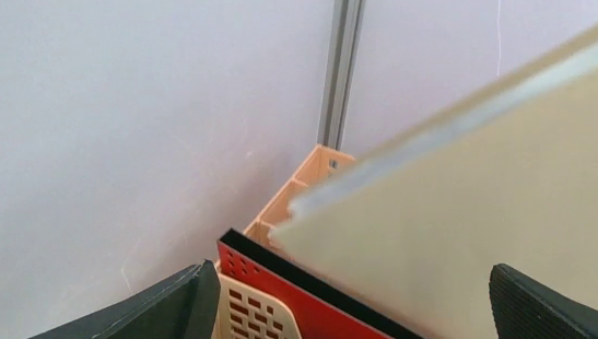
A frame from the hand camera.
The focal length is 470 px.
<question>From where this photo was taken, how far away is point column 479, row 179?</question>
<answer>29.8 centimetres.</answer>
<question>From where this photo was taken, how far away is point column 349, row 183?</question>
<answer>36.4 centimetres.</answer>
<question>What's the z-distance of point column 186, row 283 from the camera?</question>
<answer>12.5 centimetres.</answer>
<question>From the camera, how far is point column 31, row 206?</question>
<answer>35.7 centimetres.</answer>
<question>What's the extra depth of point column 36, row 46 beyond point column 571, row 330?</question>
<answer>23.4 centimetres.</answer>
